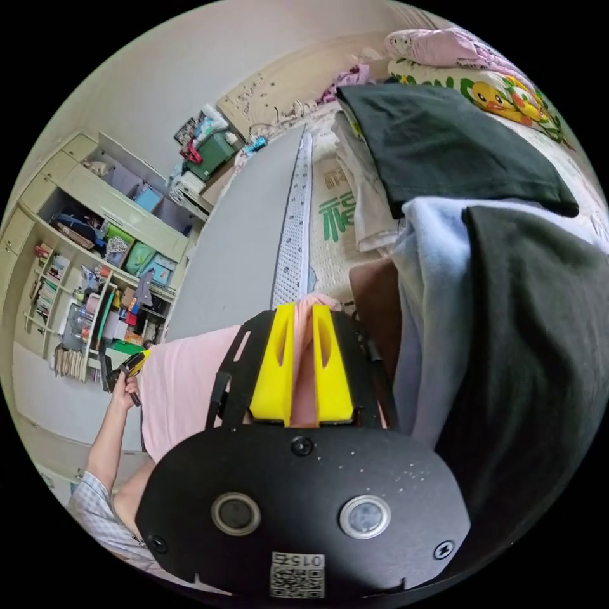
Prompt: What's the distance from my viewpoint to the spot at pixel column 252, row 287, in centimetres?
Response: It's 25.0 centimetres away.

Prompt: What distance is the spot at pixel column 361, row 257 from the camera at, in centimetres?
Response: I'd say 19.4 centimetres.

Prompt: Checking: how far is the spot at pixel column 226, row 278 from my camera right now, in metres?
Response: 0.303 metres or so.

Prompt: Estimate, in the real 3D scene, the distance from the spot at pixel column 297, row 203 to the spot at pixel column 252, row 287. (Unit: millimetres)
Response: That's roughly 183 millimetres.

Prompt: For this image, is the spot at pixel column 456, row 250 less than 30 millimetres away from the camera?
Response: No

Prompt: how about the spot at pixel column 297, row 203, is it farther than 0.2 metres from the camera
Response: Yes

